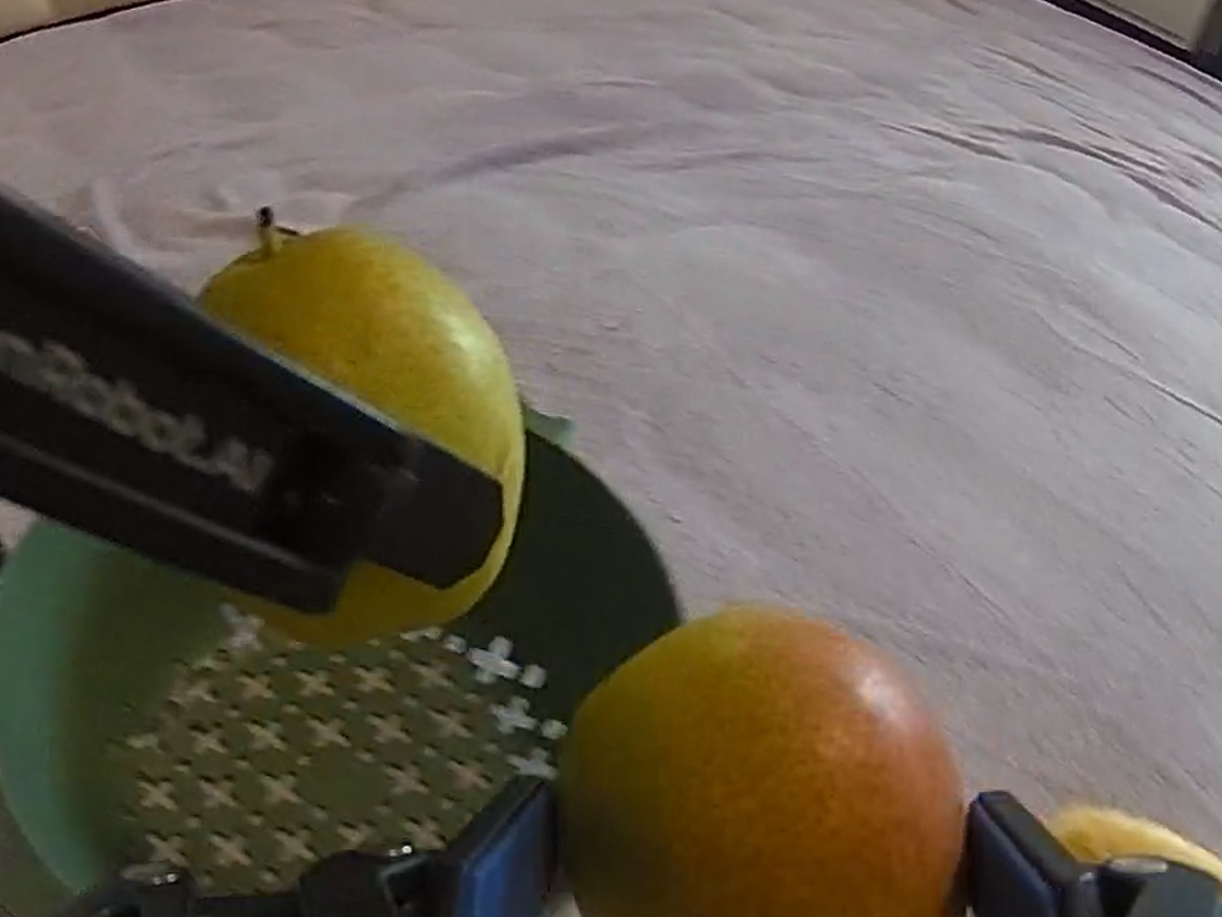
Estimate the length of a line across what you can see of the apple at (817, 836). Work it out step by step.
Real size ≈ 5.0 cm
Opposite edges: (562, 828), (963, 841)
Size in the image = √((963 − 562)² + (841 − 828)²) = 401 px
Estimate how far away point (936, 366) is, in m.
0.579
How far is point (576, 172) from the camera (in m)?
0.660
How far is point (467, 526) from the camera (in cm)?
15.2
